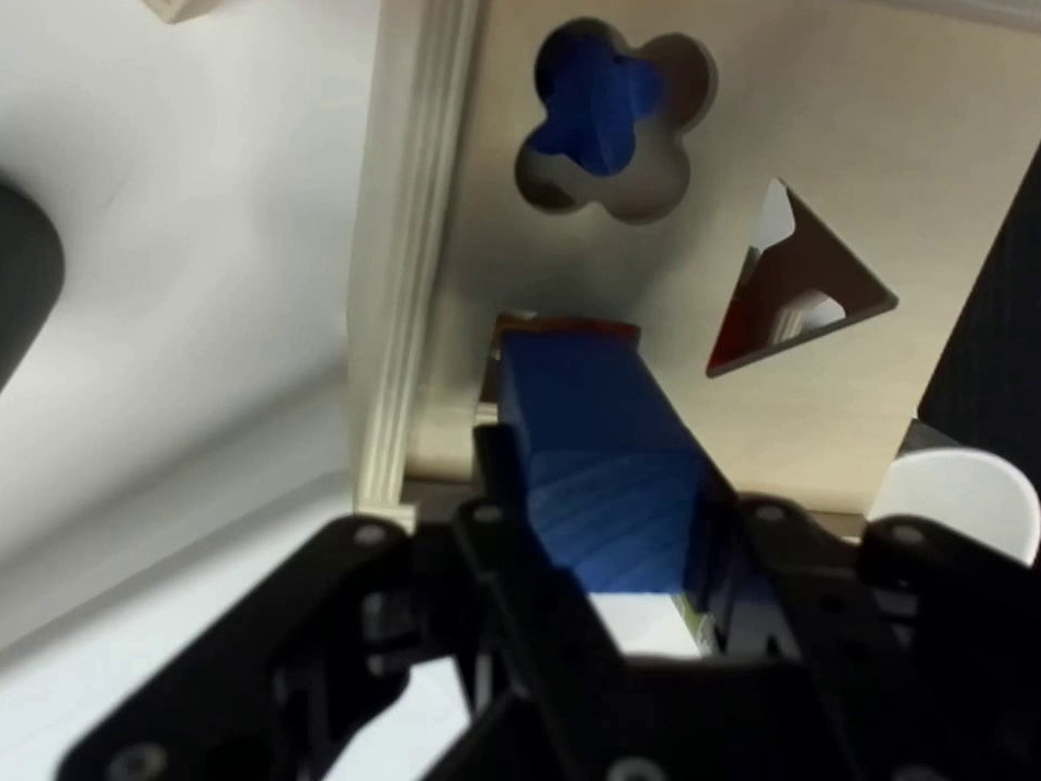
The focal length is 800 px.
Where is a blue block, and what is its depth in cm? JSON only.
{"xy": [608, 450], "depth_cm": 14.1}
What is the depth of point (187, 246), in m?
0.29
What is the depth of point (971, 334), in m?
1.30
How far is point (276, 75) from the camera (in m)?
0.27
